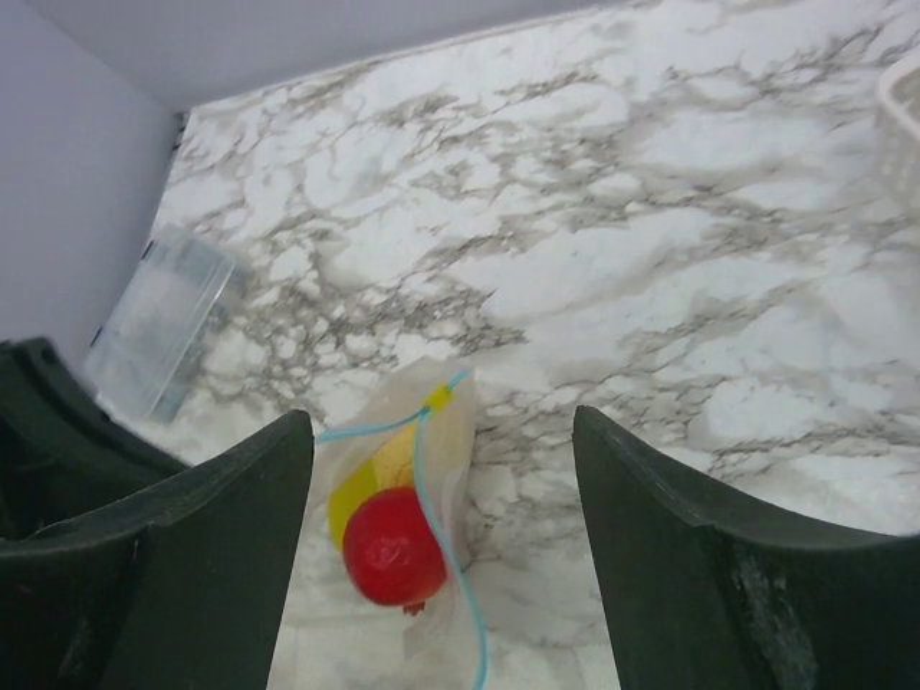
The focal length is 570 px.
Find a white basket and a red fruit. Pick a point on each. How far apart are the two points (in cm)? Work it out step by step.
White basket: at (899, 85), depth ≈ 32.7 cm
Red fruit: at (391, 552), depth ≈ 34.3 cm
Difference across the image ≈ 40.9 cm
Depth difference = 34.3 - 32.7 = 1.6 cm
Total distance = sqrt(difference across the image^2 + depth difference^2) = sqrt(40.9^2 + 1.6^2) = 40.9 cm
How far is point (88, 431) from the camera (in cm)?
21.0
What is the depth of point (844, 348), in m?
0.362
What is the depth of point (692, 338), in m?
0.405
